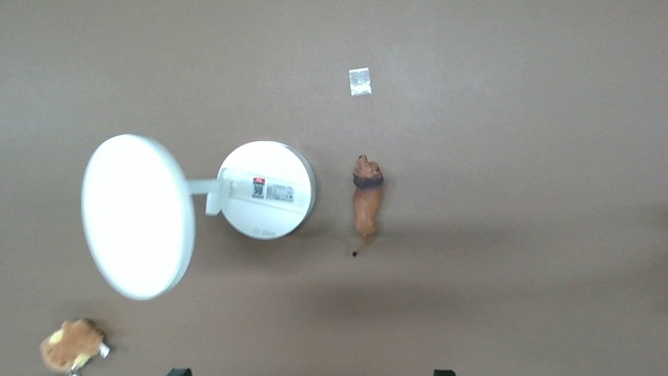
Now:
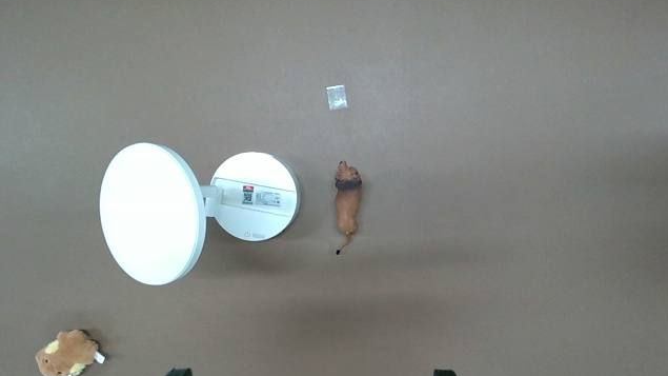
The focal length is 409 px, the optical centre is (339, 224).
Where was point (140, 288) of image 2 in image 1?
hidden
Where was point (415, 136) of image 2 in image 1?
[446, 128]
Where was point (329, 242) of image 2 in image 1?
[345, 243]
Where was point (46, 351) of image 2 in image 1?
[51, 340]
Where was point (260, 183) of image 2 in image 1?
[272, 176]
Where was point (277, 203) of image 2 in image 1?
[289, 198]
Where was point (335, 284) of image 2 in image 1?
[349, 288]
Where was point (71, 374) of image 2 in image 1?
[75, 364]
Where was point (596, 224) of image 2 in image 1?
[654, 237]
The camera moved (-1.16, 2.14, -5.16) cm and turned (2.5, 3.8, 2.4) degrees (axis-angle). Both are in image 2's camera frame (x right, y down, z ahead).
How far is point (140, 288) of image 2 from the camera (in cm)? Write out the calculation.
In image 1: hidden, so can't triangulate
Depth by eye ≈ 59.3 cm
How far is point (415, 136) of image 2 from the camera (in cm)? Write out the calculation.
In image 1: (446, 128)
Lens distortion: small
Corrected for the turn = (446, 128) rotated by (-2.5, -3.8, -2.4) degrees = (413, 144)
Shift in y = 144 - 136 = 8 px, too small to triangulate
Depth by eye ≈ 54.8 cm
